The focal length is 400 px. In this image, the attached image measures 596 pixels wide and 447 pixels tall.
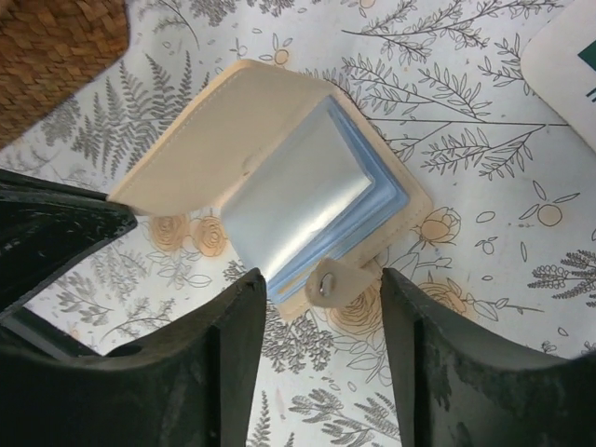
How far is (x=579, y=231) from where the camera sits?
0.512 ft

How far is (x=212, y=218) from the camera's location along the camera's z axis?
0.263m

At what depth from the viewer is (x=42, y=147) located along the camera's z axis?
0.377 m

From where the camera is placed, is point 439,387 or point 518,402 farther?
point 439,387

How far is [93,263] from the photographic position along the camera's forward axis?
12.91 inches

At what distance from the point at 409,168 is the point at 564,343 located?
10.2 centimetres

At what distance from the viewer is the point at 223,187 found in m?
0.223

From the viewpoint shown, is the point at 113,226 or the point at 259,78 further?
the point at 113,226

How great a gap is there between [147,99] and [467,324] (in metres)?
0.284

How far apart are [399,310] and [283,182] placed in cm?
11.9

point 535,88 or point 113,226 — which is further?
point 113,226

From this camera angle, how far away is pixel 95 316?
323mm

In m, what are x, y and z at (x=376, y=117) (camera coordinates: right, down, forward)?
(0.041, -0.055, 0.206)

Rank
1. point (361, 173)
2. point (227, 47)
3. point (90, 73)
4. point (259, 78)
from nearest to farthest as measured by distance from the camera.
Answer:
point (259, 78)
point (361, 173)
point (227, 47)
point (90, 73)

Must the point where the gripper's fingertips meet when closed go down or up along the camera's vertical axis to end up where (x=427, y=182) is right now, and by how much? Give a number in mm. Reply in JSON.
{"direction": "up", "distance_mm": 40}

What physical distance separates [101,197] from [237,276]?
0.295 feet

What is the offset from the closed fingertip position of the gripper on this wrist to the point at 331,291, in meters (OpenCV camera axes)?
(0.005, 0.010, 0.026)

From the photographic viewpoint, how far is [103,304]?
0.318m

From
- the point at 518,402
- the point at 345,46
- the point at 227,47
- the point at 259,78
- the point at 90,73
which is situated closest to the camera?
the point at 518,402

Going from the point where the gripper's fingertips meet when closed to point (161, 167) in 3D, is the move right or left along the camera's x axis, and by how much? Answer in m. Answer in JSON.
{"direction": "left", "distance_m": 0.069}

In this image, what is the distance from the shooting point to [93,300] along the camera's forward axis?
0.325m

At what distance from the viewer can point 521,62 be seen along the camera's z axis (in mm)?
170

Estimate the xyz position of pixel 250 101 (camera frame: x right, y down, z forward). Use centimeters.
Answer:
(-1.9, -5.0, 16.9)

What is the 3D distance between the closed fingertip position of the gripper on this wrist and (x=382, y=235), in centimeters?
6.4

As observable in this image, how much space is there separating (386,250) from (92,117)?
0.892 feet

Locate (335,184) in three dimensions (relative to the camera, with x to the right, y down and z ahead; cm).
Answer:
(1.9, -1.9, 19.9)

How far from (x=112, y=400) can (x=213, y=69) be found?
254 millimetres
